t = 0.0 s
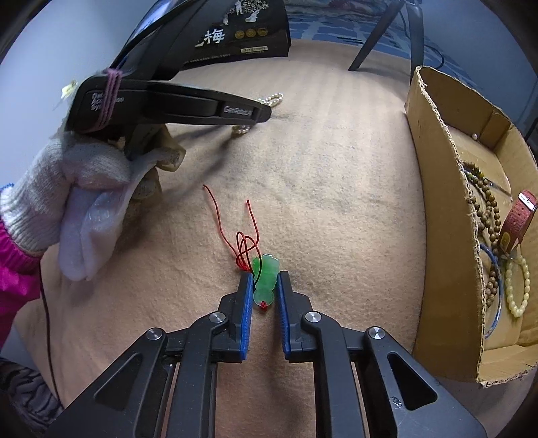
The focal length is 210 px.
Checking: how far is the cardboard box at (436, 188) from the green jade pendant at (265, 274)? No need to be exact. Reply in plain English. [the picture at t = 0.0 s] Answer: The 3D distance between the cardboard box at (436, 188) and the green jade pendant at (265, 274) comes to 5 in.
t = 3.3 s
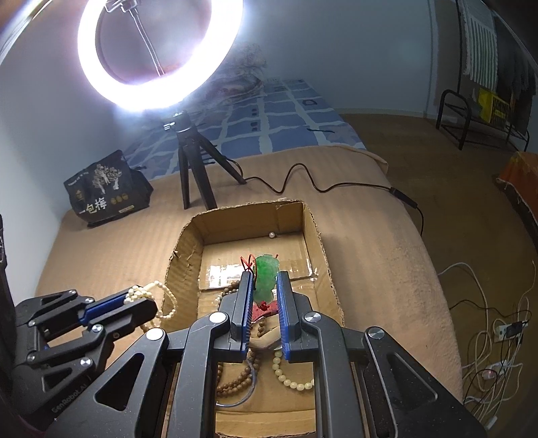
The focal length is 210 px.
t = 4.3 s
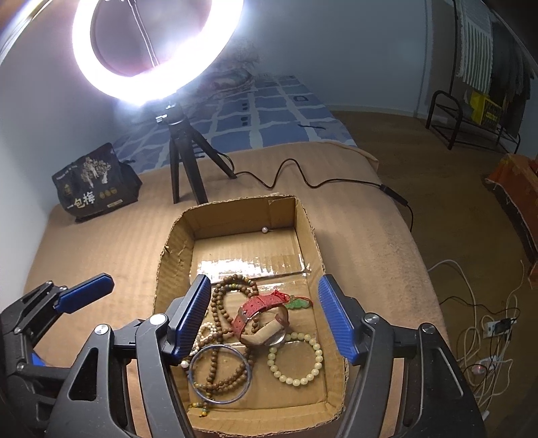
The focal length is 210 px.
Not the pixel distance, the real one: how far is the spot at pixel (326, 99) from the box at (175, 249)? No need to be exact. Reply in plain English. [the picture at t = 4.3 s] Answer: The straight-line distance between the spot at pixel (326, 99) and the box at (175, 249) is 62 in.
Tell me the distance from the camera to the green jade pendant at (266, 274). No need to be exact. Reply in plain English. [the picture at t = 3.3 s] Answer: From where the picture was taken, the green jade pendant at (266, 274) is about 5 in away.
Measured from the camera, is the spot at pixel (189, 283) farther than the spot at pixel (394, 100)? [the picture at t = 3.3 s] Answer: No
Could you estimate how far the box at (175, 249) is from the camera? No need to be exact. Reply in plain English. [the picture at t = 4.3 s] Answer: The box at (175, 249) sits 10 in from the camera.
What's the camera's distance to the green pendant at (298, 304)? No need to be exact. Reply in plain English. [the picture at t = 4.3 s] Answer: The depth of the green pendant at (298, 304) is 9 in.
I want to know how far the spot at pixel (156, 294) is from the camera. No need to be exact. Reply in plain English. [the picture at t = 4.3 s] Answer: The distance between the lens and the spot at pixel (156, 294) is 8 in.
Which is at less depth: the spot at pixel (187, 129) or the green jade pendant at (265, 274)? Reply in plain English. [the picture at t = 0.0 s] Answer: Out of the spot at pixel (187, 129) and the green jade pendant at (265, 274), closest to the camera is the green jade pendant at (265, 274).
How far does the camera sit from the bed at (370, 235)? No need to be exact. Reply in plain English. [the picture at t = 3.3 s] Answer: The camera is separated from the bed at (370, 235) by 11 in.
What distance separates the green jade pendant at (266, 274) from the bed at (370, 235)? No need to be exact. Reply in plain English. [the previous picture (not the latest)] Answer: The green jade pendant at (266, 274) and the bed at (370, 235) sit about 9 in from each other.
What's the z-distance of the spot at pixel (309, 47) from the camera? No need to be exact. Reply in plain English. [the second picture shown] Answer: The estimated depth of the spot at pixel (309, 47) from the camera is 40 in.
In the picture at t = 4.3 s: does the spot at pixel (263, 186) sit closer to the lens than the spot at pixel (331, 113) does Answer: Yes
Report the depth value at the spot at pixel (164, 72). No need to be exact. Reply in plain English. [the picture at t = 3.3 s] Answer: Along the camera's viewing axis, the spot at pixel (164, 72) is 7 in out.
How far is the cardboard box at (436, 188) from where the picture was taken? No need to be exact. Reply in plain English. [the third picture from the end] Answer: Judging by eye, the cardboard box at (436, 188) is 4 in from the camera.
